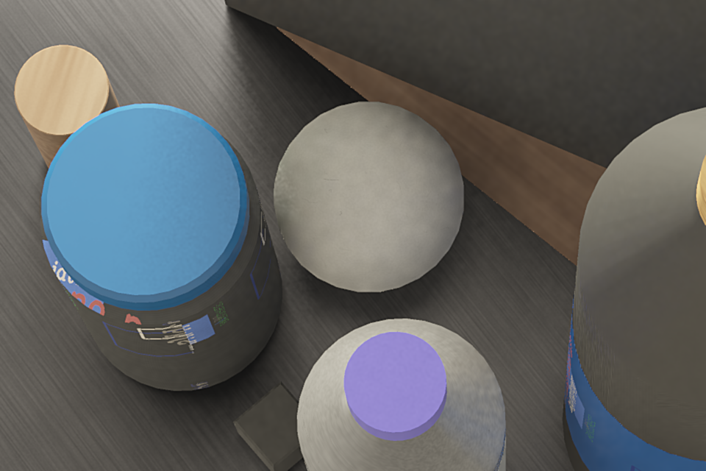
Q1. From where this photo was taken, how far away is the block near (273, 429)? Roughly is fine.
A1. 106 cm

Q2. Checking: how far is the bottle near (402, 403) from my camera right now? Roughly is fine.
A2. 89 cm

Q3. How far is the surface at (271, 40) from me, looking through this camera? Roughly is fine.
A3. 112 cm

